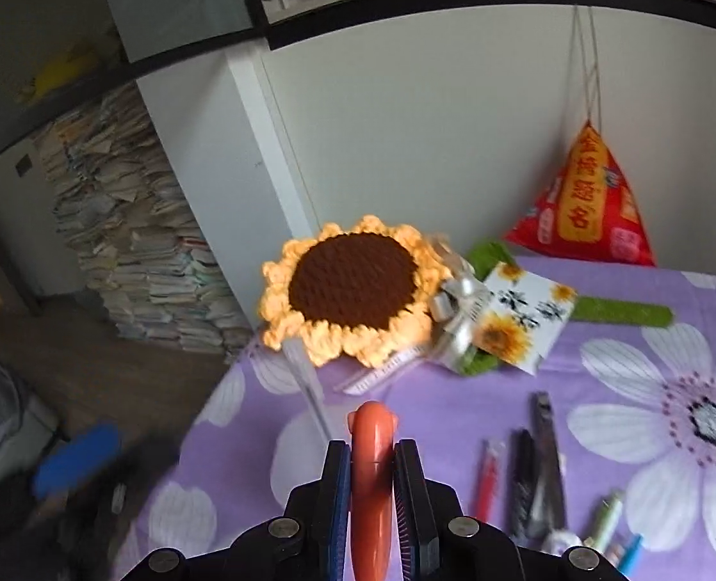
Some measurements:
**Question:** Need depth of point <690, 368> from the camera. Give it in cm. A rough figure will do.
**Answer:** 26 centimeters

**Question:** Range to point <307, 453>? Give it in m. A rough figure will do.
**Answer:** 0.20 meters

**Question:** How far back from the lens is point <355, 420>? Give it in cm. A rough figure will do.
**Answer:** 12 centimeters

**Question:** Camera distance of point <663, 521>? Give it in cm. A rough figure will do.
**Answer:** 18 centimeters

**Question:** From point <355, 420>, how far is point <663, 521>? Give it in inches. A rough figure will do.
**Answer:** 10 inches

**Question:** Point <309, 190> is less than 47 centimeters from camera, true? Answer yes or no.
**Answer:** no

